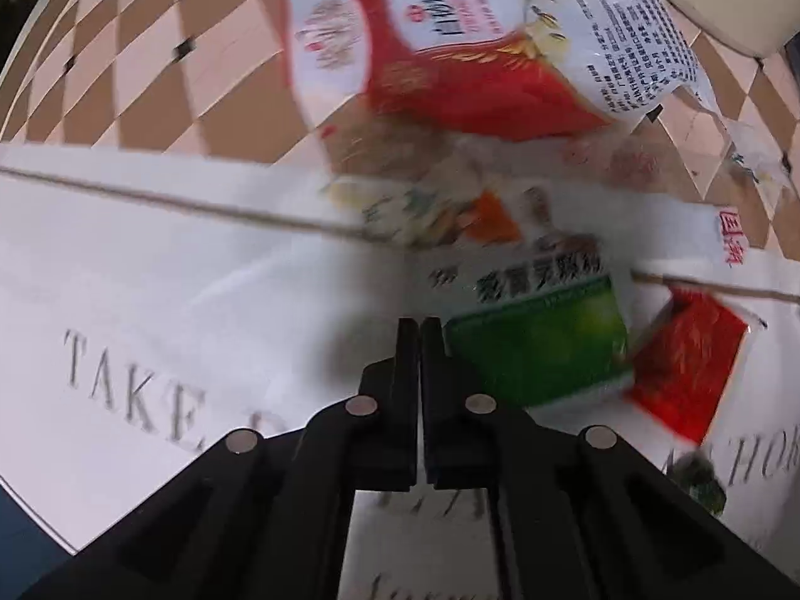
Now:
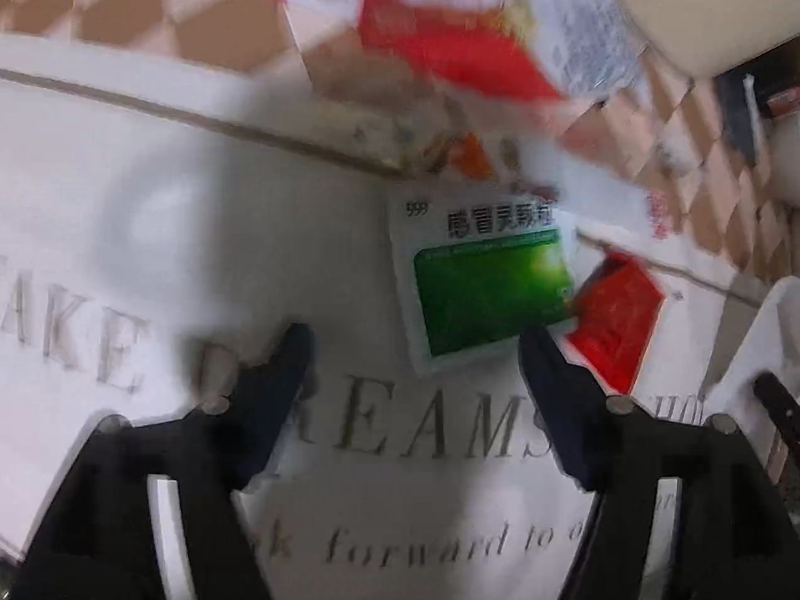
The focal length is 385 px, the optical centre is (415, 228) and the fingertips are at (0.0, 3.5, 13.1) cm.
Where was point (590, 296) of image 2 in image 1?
[651, 344]
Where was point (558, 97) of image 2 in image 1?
[599, 122]
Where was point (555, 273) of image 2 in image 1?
[607, 326]
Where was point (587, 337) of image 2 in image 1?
[649, 390]
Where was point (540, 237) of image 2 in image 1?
[587, 288]
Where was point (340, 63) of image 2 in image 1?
[352, 135]
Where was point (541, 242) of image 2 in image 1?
[589, 293]
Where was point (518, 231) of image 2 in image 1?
[560, 286]
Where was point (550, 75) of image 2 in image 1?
[586, 98]
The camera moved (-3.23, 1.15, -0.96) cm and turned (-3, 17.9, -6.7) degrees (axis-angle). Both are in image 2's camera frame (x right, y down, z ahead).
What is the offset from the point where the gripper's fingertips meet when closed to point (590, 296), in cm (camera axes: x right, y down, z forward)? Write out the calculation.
Match in image 1: (651, 344)
Lens distortion: too large to triangulate
Depth by eye ≈ 14.6 cm
Right of the camera ≈ 7.3 cm
Down from the camera ≈ 2.8 cm
Offset = (right, down, depth) - fingertips = (7.3, 2.8, 14.6) - (0.0, 3.5, 13.1) = (7.3, -0.7, 1.5) cm
Would the fingertips close on that exact spot? no
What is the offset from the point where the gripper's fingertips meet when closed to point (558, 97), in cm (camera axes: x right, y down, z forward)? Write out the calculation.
Match in image 1: (599, 122)
Lens distortion: too large to triangulate
Depth by eye ≈ 18.1 cm
Right of the camera ≈ 7.4 cm
Down from the camera ≈ -6.8 cm
Offset = (right, down, depth) - fingertips = (7.4, -6.8, 18.1) - (0.0, 3.5, 13.1) = (7.4, -10.3, 5.0) cm
Would the fingertips close on that exact spot? no
